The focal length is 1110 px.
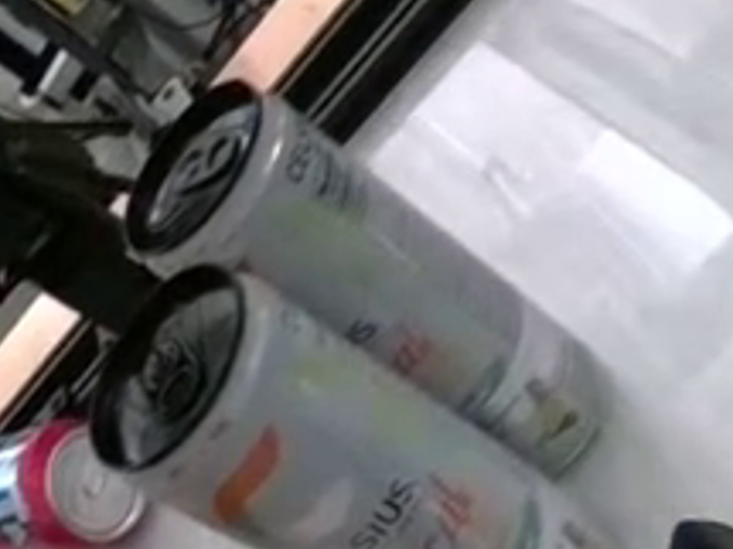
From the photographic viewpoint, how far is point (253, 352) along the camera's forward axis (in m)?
0.238

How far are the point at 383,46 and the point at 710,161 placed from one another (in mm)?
220

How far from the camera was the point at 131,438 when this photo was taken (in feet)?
0.815

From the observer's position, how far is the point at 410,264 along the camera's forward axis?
0.311m

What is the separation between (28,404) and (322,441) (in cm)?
47.1

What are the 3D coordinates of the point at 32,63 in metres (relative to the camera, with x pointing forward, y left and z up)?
(3.374, 1.031, 0.648)

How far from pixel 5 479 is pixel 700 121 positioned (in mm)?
333

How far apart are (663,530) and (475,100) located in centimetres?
24.8

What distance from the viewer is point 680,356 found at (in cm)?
35.9

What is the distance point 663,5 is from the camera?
1.513 ft

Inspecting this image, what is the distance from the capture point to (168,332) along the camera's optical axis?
261 mm

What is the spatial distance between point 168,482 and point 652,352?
0.185 metres

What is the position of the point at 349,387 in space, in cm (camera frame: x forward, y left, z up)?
(25.7, 0.5, -2.6)

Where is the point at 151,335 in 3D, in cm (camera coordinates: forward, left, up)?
(26.6, 5.3, -1.5)

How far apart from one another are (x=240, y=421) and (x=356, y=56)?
0.377 metres

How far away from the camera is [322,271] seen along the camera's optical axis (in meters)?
0.292

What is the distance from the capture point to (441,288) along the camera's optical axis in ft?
1.046

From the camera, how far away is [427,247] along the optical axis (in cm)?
31.9
